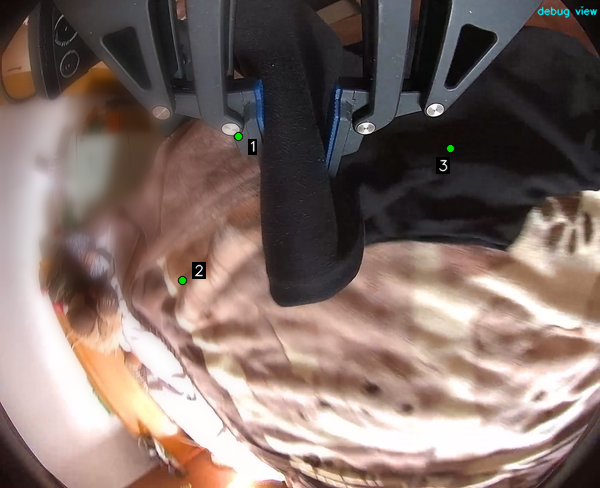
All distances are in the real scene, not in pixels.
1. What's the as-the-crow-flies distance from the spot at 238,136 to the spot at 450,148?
Roughly 21.1 cm.
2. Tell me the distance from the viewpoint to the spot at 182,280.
Around 50.4 cm.
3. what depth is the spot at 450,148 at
18.9 cm from the camera.
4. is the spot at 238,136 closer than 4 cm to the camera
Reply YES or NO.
NO
